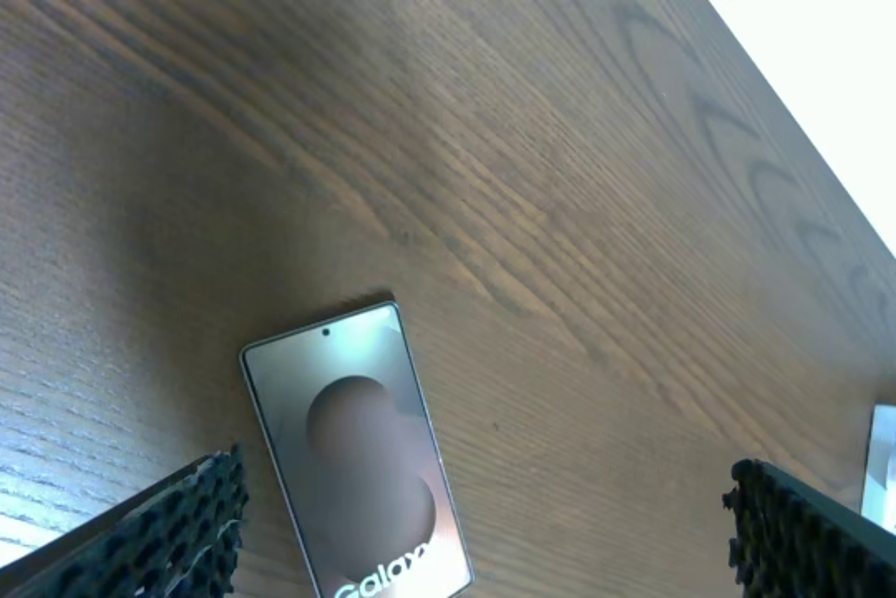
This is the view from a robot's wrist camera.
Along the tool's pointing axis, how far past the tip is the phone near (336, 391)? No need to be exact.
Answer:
14cm
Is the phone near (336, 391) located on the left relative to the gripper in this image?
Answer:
yep
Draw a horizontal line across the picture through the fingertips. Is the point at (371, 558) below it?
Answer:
yep
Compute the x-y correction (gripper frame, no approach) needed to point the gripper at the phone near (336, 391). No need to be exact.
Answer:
8cm left; 8cm down
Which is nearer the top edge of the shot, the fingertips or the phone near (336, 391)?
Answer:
the phone near (336, 391)
